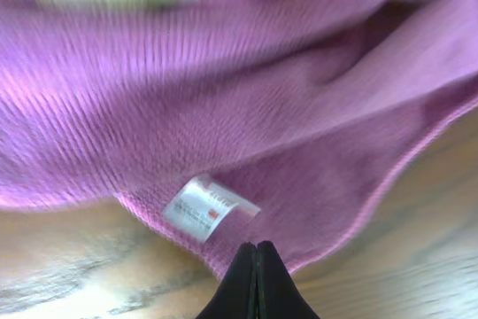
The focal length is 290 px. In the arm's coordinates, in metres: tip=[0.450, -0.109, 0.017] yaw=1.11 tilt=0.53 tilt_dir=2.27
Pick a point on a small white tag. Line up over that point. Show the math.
Small white tag: at (204, 202)
Going straight down, the gripper lands at: (237, 245)
Offset right in the image ≈ -0.014 m
Offset up in the image ≈ 0.019 m
Image right, in the arm's axes = (cos(yaw), sin(yaw)) = (cos(1.11), sin(1.11)) = (0.445, 0.896)
Image up, in the arm's axes = (-sin(yaw), cos(yaw)) = (-0.896, 0.445)
Move = offset right · image right + offset up · image up = -0.014 · (0.445, 0.896) + 0.019 · (-0.896, 0.445) = (-0.023, -0.004) m
Goal = tip + move = (0.450, -0.109) + (-0.023, -0.004) = (0.427, -0.113) m
Distance to move = √((-0.023)² + (-0.004)²) = 0.023 m
Lined up before the move (within 0.02 m)? 0.023 ≥ 0.02, so no
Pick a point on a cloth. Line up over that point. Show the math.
Cloth: at (289, 97)
Going straight down, the gripper lands at: (237, 245)
Offset right in the image ≈ 0.016 m
Offset up in the image ≈ 0.059 m
Image right, in the arm's axes = (cos(yaw), sin(yaw)) = (cos(1.11), sin(1.11)) = (0.445, 0.896)
Image up, in the arm's axes = (-sin(yaw), cos(yaw)) = (-0.896, 0.445)
Move = offset right · image right + offset up · image up = 0.016 · (0.445, 0.896) + 0.059 · (-0.896, 0.445) = (-0.046, 0.041) m
Goal = tip + move = (0.450, -0.109) + (-0.046, 0.041) = (0.404, -0.068) m
Distance to move = √((-0.046)² + 0.041²) = 0.062 m
Lined up before the move (within 0.02 m)? 0.062 ≥ 0.02, so no
